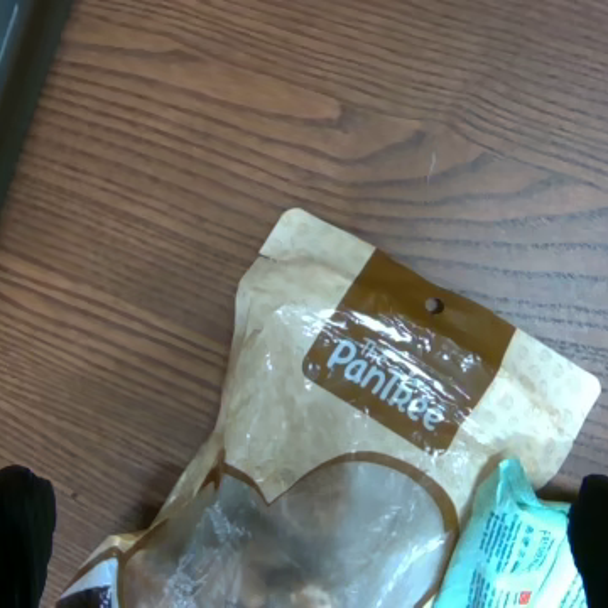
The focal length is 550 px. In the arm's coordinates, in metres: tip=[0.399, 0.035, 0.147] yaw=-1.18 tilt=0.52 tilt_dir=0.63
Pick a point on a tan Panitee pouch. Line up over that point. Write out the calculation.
Tan Panitee pouch: pixel (392, 389)
Where the gripper would land: (345, 402)
Gap right in the image: about 0.019 m
Gap up in the image: about 0.005 m
Image right, in the arm's axes = (cos(yaw), sin(yaw)) = (cos(-1.18), sin(-1.18)) = (0.381, -0.925)
Image up, in the arm's axes = (-sin(yaw), cos(yaw)) = (0.925, 0.381)
Move = gap right * image right + gap up * image up = 0.019 * (0.381, -0.925) + 0.005 * (0.925, 0.381) = (0.012, -0.016) m
Goal = tip + move = (0.399, 0.035) + (0.012, -0.016) = (0.411, 0.019) m
Distance to move = sqrt(0.012^2 + (-0.016)^2) = 0.02000 m
Lined up already (within 0.02 m)? 0.02000 >= 0.02, so no
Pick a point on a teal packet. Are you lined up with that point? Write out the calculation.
Teal packet: pixel (512, 568)
Where the gripper would land: (345, 402)
Gap right in the image: about 0.064 m
Gap up in the image: about -0.060 m
Image right, in the arm's axes = (cos(yaw), sin(yaw)) = (cos(-1.18), sin(-1.18)) = (0.381, -0.925)
Image up, in the arm's axes = (-sin(yaw), cos(yaw)) = (0.925, 0.381)
Move = gap right * image right + gap up * image up = 0.064 * (0.381, -0.925) + (-0.060) * (0.925, 0.381) = (-0.031, -0.082) m
Goal = tip + move = (0.399, 0.035) + (-0.031, -0.082) = (0.368, -0.047) m
Distance to move = sqrt((-0.031)^2 + (-0.082)^2) = 0.088 m
Lined up (within 0.02 m)? 0.088 >= 0.02, so no
